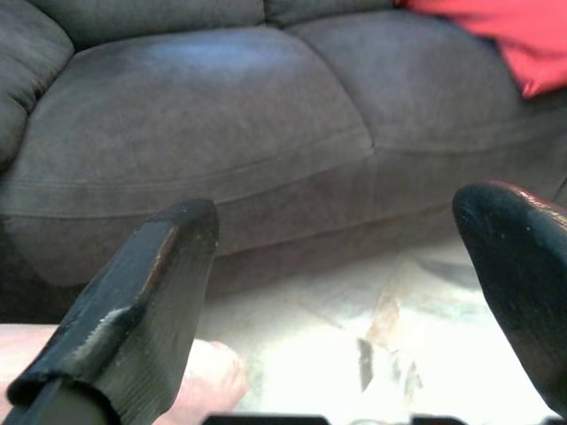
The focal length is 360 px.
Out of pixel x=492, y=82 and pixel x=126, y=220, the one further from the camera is pixel x=492, y=82.
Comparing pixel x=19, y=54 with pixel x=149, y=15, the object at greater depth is pixel x=149, y=15.
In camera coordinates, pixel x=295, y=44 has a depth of 67.8 cm.
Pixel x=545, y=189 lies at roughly 70.9 cm from the camera.
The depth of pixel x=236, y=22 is 82.8 cm.
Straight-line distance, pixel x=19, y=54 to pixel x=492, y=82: 73.4 cm.
